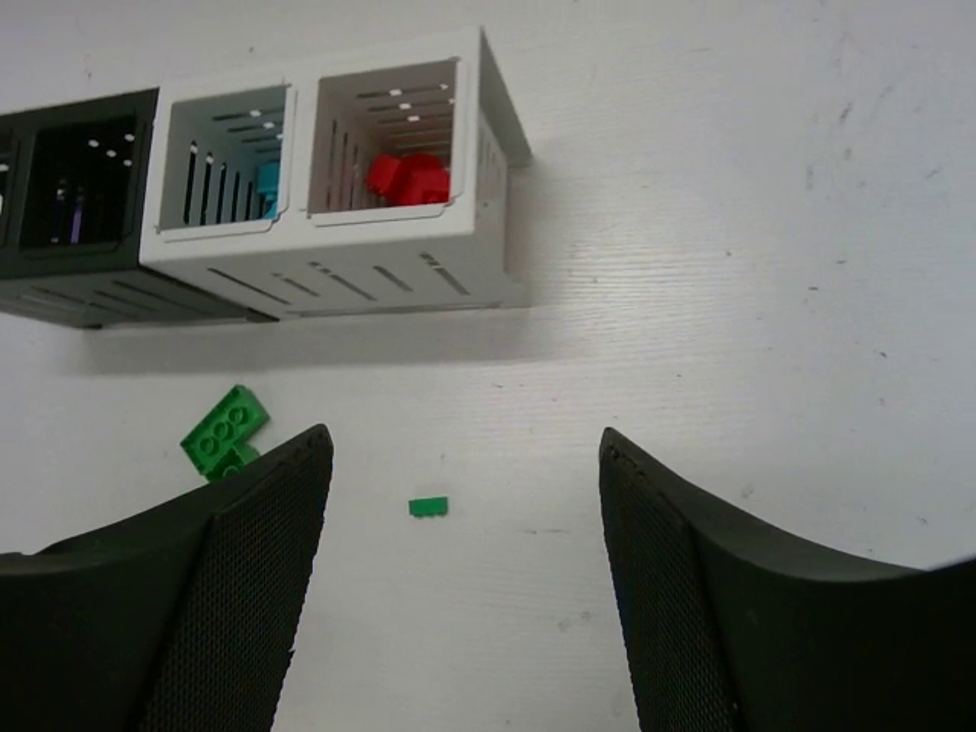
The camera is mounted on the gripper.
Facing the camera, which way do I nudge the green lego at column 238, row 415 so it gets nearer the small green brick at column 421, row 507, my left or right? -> left
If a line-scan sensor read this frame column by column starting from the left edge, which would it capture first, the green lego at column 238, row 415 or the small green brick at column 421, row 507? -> the green lego
